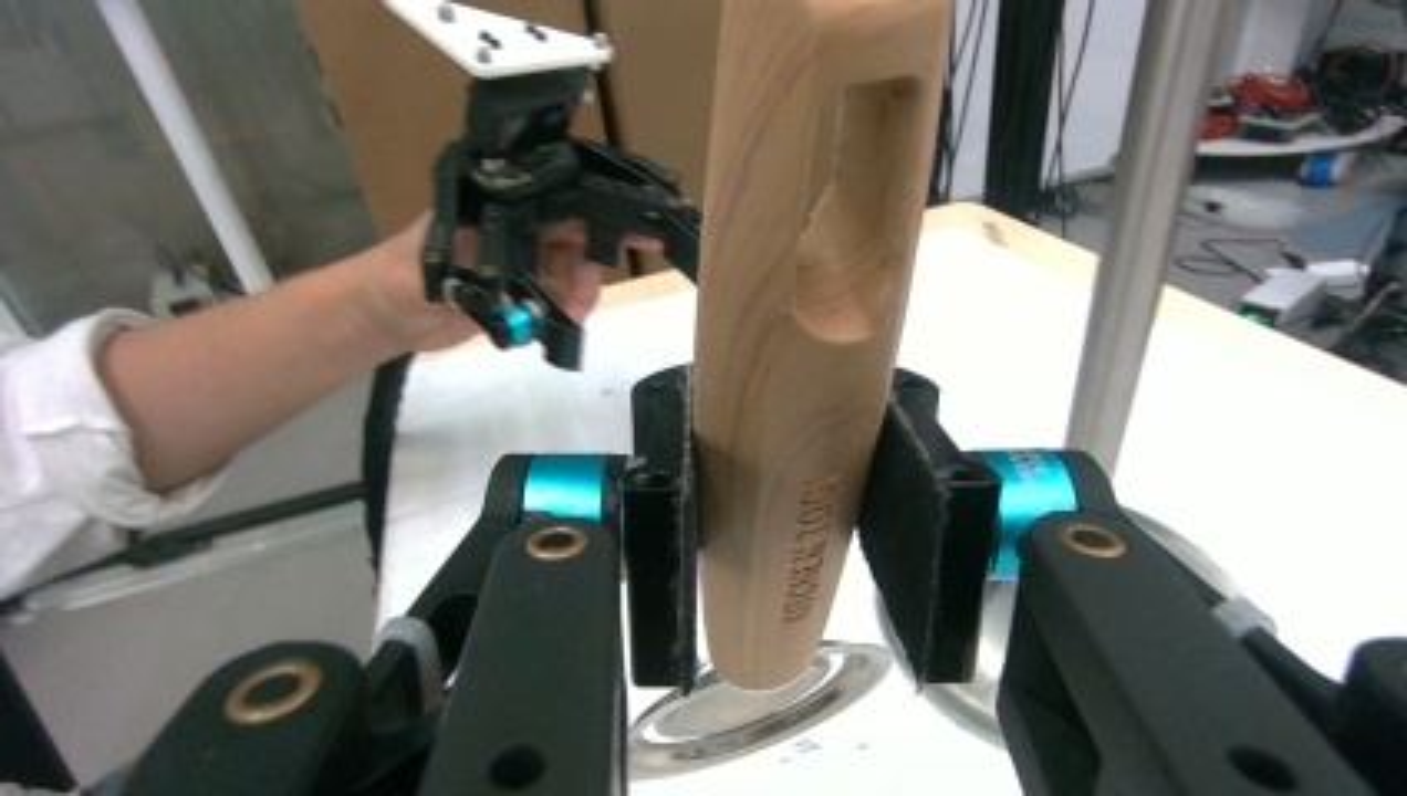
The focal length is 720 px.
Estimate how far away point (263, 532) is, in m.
1.368
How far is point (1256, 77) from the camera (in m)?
2.335
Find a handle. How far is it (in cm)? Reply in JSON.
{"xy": [788, 44], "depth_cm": 6.1}
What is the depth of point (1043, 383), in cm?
44.1
